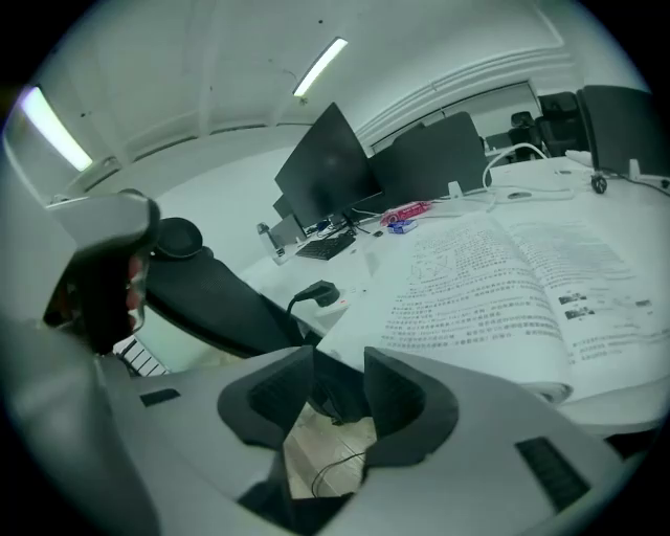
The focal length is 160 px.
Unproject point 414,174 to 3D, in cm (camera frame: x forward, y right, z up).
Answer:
(48.7, 27.5, 33.9)

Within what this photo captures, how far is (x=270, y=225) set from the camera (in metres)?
2.610

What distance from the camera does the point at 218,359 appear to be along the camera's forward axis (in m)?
1.834

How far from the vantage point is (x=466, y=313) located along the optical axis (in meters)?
0.127

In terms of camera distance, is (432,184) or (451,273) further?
(432,184)

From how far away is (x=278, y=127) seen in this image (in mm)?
2729

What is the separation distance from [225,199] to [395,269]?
2.953 metres

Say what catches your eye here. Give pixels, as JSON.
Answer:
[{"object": "book", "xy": [504, 282]}]

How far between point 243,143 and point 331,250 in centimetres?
344.8

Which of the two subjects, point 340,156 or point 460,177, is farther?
point 340,156

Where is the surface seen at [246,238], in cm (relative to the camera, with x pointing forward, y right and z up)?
(236.9, -149.4, 50.0)

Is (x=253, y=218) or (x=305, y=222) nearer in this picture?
(x=305, y=222)

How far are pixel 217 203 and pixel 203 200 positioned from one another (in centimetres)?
23.4

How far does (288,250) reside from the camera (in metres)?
1.245

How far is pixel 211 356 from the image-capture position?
6.382ft

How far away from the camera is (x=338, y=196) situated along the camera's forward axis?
63.4cm

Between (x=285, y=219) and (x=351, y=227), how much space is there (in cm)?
82.5

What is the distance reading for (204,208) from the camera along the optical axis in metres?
1.980
